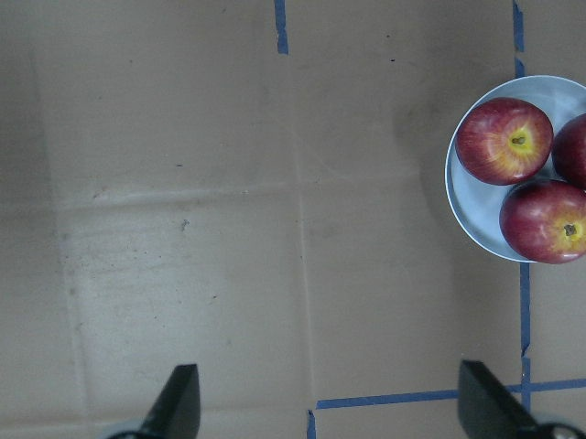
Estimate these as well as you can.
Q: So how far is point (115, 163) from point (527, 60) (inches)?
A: 16.8
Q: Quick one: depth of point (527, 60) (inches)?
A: 16.6
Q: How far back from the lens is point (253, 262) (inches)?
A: 17.3
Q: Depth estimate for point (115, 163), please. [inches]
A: 16.8
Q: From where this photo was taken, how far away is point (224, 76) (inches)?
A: 16.5
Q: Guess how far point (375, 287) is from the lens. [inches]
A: 17.4
